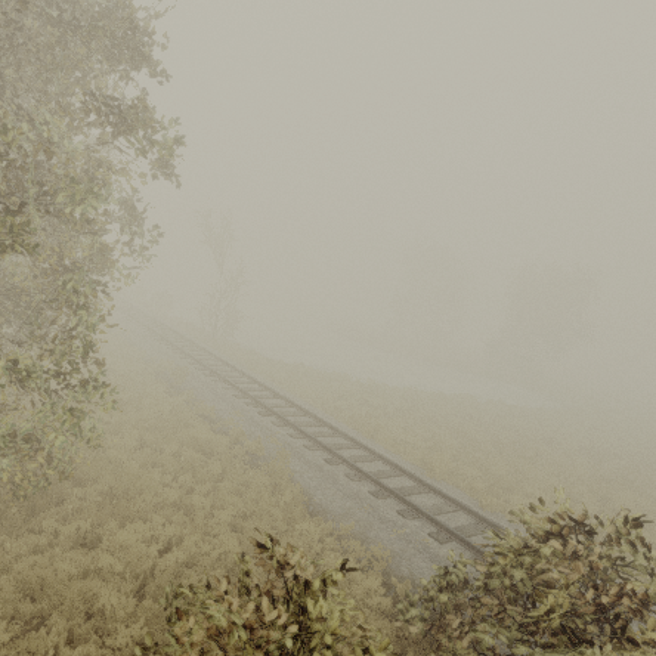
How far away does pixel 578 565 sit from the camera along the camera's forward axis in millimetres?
5873

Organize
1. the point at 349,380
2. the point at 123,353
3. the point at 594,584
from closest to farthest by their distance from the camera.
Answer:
the point at 594,584, the point at 123,353, the point at 349,380

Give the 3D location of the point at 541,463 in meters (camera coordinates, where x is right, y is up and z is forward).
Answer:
(8.91, -5.81, 20.62)

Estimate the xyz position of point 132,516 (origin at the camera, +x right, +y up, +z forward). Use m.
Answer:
(-3.90, -3.76, 8.79)

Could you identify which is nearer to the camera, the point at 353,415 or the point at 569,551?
the point at 569,551

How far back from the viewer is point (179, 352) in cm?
2362

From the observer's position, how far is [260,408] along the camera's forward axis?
57.1 feet

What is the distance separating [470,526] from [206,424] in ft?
28.3

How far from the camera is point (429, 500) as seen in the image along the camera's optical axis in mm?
12685

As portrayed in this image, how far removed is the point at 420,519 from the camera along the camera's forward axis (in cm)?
1141

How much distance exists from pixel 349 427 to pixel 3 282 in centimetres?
1309

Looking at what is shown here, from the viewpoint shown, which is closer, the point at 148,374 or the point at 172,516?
the point at 172,516

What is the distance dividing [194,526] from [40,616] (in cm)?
322

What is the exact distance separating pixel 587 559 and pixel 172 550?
671 cm

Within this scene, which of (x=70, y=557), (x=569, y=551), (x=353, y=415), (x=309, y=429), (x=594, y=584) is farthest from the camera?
(x=353, y=415)

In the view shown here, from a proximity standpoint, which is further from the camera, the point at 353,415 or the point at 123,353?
the point at 123,353

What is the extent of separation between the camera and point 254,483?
39.0ft

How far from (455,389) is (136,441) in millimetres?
27697

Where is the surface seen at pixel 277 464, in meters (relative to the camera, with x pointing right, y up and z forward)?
(-1.49, -3.96, 13.21)

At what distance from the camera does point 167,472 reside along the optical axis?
11.6 meters

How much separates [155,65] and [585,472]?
65.4ft
